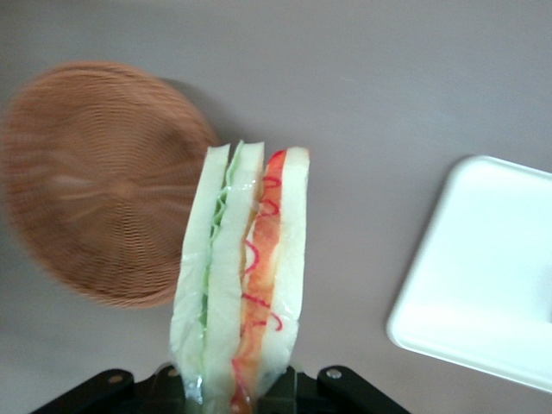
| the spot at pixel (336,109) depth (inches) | 15.2 |
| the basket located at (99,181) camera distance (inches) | 17.1 |
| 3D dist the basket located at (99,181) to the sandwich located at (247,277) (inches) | 15.8 |
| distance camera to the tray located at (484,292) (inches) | 16.4 |
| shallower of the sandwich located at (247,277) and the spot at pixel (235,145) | sandwich located at (247,277) |
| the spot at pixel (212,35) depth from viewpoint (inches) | 15.0 |
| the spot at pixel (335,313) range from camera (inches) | 17.9 |
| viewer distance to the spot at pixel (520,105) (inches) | 14.2 |
